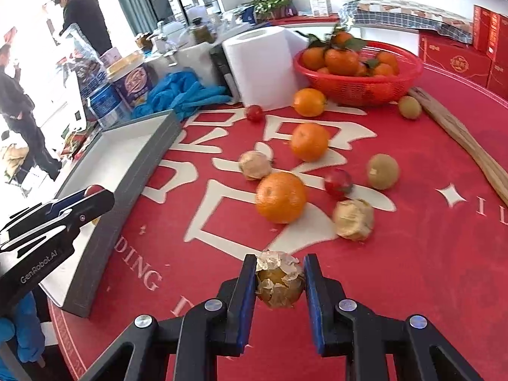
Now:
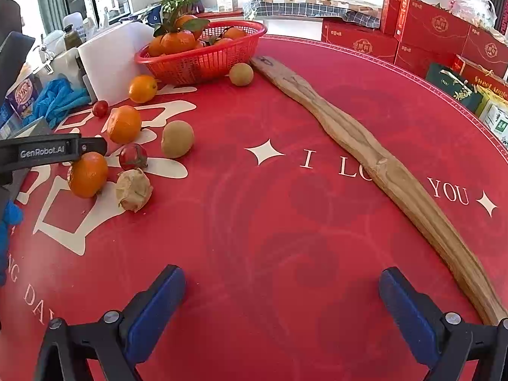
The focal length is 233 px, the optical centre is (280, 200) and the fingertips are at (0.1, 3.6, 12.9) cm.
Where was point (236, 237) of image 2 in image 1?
[444, 269]
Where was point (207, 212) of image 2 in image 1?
[420, 247]
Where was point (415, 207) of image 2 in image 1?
out of view
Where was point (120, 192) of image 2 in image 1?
[350, 222]
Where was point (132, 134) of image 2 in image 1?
[320, 153]
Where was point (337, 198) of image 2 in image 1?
[501, 243]
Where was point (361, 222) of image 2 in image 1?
out of view
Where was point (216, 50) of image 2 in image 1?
[391, 81]
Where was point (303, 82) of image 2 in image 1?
[460, 124]
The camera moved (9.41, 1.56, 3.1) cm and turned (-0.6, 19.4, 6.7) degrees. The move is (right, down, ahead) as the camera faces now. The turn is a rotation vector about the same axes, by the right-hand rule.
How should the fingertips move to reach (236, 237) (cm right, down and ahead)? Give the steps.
Same point in image 1: (444, 269)
Lens distortion: too large to triangulate
Depth by eye ≈ 12.8 cm
Right of the camera = (x - centre x) * depth / focal length = (236 - 280) * 12.8 / 233 = -2.4 cm
Down from the camera = (y - centre y) * depth / focal length = (237 - 200) * 12.8 / 233 = 2.0 cm
Offset = (right, down, depth) - fingertips = (-2.4, 2.0, 12.8) - (0.1, 3.6, 12.9) = (-2.5, -1.6, -0.1) cm
Between the fingers? maybe
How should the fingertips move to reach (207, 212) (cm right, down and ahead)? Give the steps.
Same point in image 1: (420, 247)
Lens distortion: too large to triangulate
Depth by eye ≈ 13.7 cm
Right of the camera = (x - centre x) * depth / focal length = (207 - 280) * 13.7 / 233 = -4.3 cm
Down from the camera = (y - centre y) * depth / focal length = (212 - 200) * 13.7 / 233 = 0.7 cm
Offset = (right, down, depth) - fingertips = (-4.3, 0.7, 13.7) - (0.1, 3.6, 12.9) = (-4.4, -2.9, 0.8) cm
Between the fingers? no
